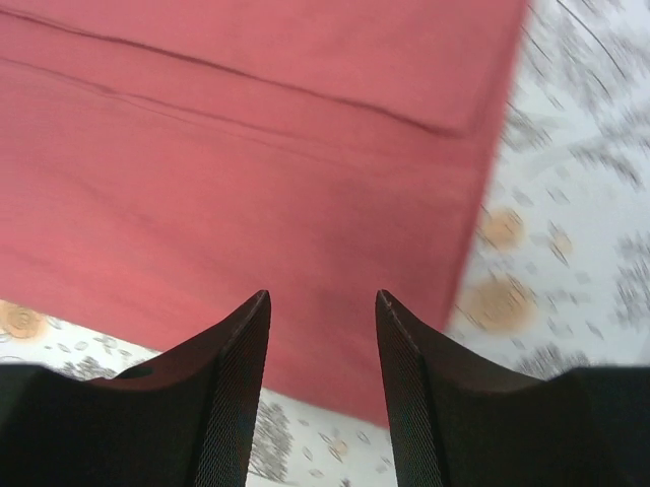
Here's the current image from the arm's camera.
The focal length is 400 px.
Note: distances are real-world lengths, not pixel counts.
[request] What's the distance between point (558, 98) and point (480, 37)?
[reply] 4.9 centimetres.
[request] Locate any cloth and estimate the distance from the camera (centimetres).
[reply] (254, 152), 21.5 centimetres
